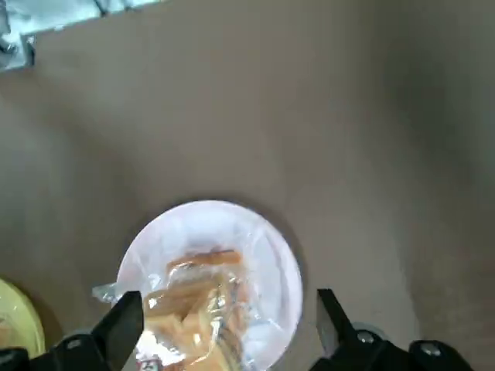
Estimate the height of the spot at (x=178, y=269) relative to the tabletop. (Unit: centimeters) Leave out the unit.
1.5
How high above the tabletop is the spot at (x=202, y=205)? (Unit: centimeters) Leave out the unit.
1.5
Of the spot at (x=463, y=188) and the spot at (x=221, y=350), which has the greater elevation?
spot at (x=221, y=350)
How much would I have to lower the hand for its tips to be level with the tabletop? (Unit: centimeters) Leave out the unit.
16.9
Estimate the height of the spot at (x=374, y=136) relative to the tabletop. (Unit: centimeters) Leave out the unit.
0.0
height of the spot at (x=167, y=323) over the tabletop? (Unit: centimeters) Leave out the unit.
11.4
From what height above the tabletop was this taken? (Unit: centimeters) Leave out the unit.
32.9
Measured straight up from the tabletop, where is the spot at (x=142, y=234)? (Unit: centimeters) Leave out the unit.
1.5
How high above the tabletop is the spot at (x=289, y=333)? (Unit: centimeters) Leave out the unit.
1.5
